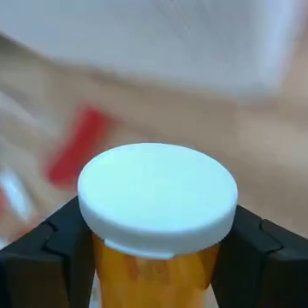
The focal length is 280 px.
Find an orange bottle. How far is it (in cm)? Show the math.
Position in the image: (155, 215)
Endpoints: (88, 225), (231, 225)
Size in the image = 231 - 88 = 143 px
True size ≈ 3.6 cm
Distance from the camera = focal length × true size / size in the image = 280 × 3.6 / 143 = 7.0 cm
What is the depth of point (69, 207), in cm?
8.3
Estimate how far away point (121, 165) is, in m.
0.084
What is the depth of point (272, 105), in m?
0.267
